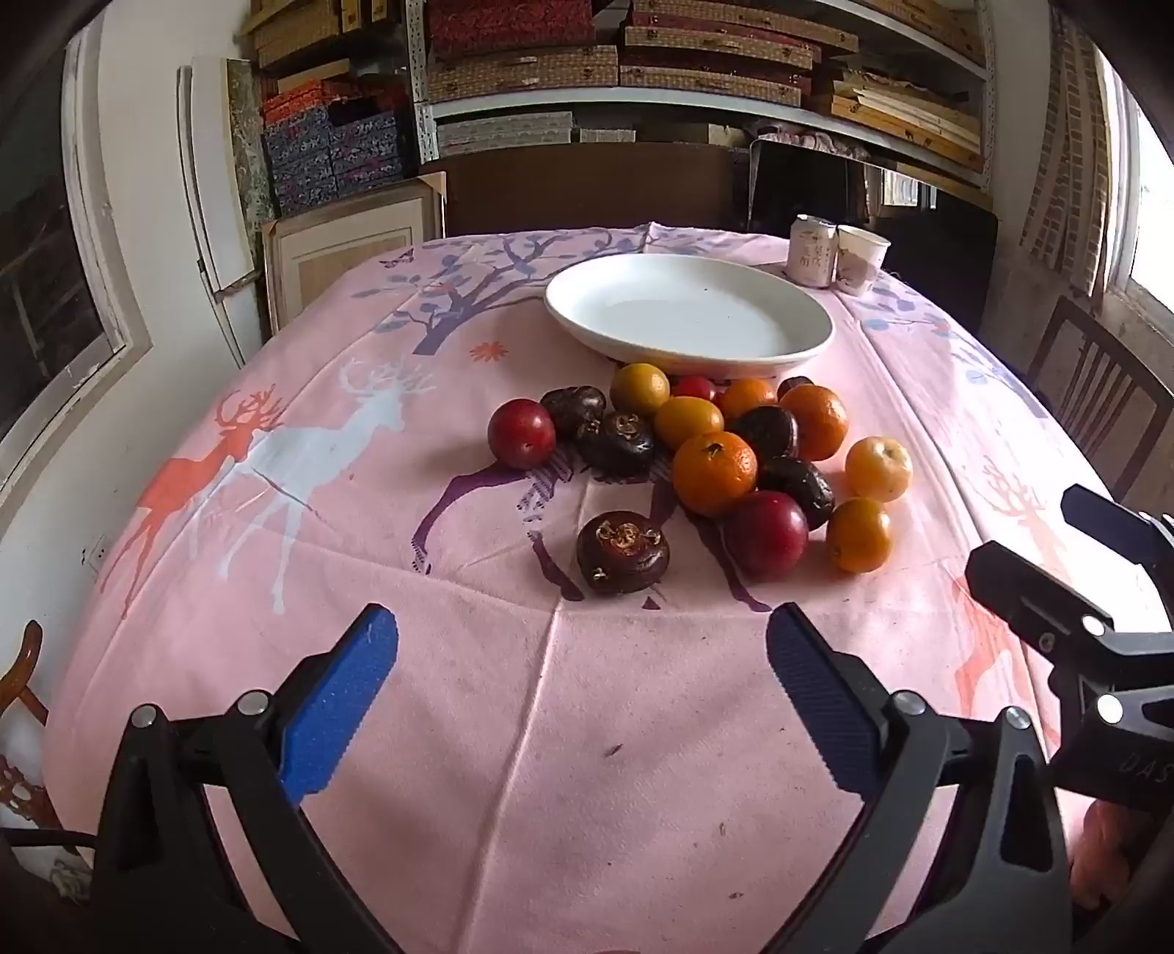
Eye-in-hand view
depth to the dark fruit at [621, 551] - 19.0 cm
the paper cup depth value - 42.4 cm
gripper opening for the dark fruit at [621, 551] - 3.9 cm
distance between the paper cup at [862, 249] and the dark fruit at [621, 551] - 51.5 cm
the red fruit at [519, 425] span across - 3.6 cm
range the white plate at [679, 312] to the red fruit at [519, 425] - 23.9 cm
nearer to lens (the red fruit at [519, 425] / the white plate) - the red fruit
